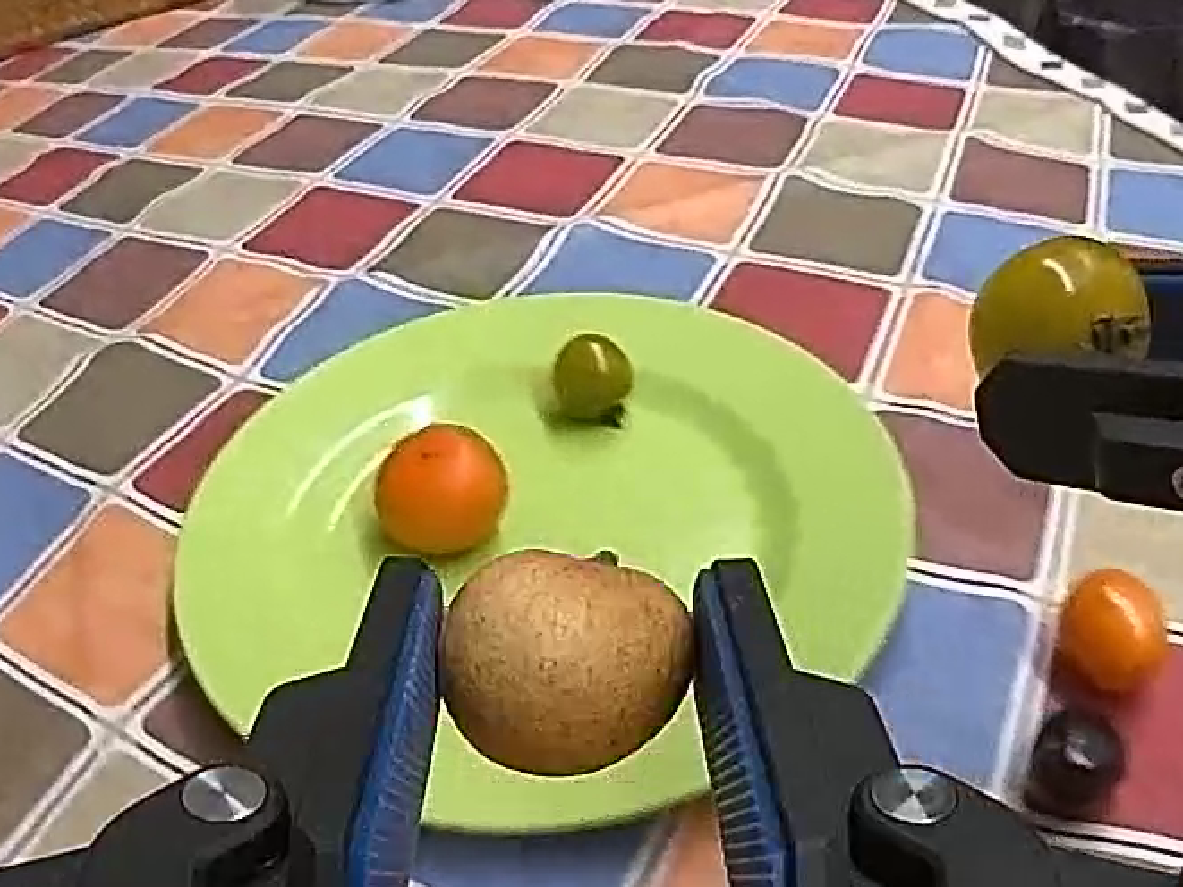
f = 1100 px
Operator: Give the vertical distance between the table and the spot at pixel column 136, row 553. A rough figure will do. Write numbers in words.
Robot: Zero millimetres.
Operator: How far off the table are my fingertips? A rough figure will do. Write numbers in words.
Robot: One hundred forty-eight millimetres.
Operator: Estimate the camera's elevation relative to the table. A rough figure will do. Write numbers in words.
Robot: Two hundred forty-nine millimetres.
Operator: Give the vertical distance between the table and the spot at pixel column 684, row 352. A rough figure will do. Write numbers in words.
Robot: Seventeen millimetres.
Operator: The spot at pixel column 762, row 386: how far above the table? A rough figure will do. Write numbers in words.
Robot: Seventeen millimetres.
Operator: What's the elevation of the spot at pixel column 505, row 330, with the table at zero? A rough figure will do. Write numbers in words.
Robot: Nineteen millimetres.
